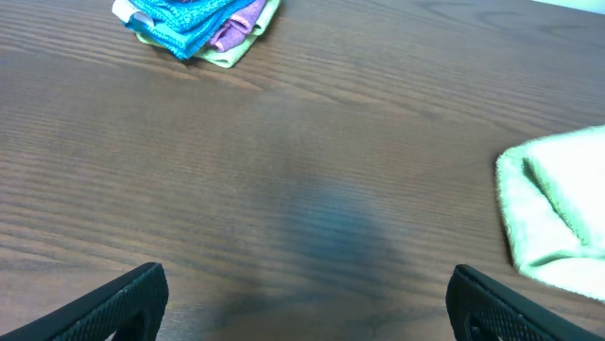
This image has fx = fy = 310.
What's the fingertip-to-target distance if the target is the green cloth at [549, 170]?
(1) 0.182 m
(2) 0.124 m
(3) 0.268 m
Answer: 3
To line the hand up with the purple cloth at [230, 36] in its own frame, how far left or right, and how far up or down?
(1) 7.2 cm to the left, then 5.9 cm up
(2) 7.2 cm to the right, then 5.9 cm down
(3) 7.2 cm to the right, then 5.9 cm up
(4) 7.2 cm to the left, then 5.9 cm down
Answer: 1
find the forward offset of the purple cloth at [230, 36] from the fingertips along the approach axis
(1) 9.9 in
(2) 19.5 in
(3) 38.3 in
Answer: 1
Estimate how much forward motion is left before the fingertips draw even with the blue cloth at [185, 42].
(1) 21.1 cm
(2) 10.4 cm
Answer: 1
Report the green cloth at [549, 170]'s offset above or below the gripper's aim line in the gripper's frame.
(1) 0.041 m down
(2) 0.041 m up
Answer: 1
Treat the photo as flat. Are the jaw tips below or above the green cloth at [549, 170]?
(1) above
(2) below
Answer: 2
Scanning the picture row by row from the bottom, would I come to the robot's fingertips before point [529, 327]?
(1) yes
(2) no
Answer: 2
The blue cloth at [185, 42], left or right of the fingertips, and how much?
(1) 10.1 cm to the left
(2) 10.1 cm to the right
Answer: 1
